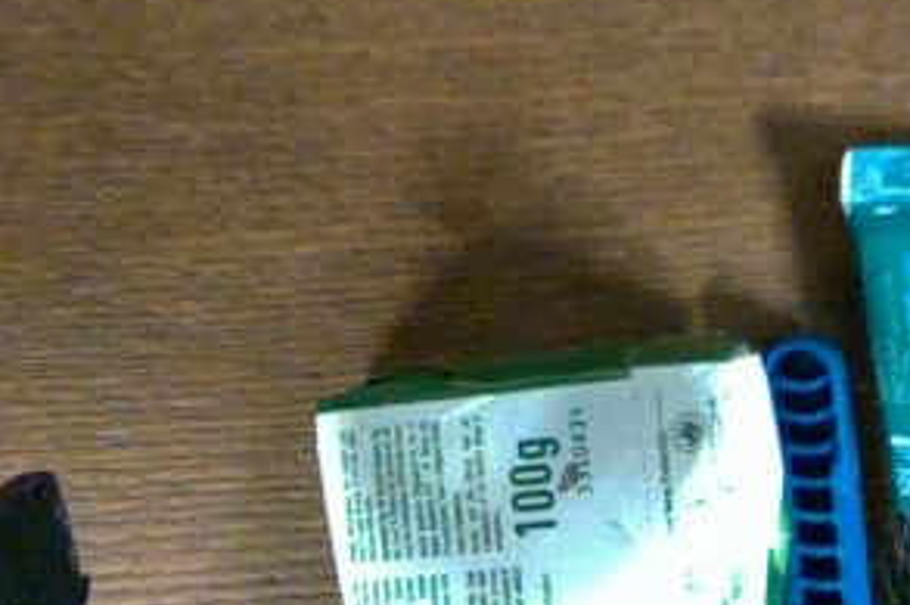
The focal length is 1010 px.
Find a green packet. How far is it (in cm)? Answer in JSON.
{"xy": [551, 488], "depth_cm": 11.8}
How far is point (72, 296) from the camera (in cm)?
15.3
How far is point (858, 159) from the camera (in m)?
0.14
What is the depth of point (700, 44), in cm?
15.4
